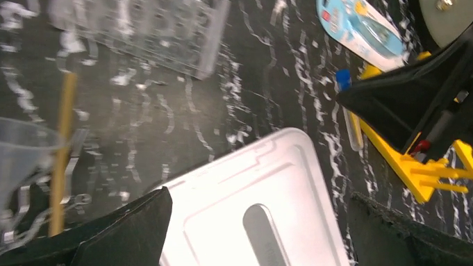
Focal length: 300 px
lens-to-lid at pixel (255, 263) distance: 34.3 centimetres.
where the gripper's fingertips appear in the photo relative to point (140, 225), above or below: Above.
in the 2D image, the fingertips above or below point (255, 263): Above.
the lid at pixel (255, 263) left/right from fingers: 0.5 centimetres left.
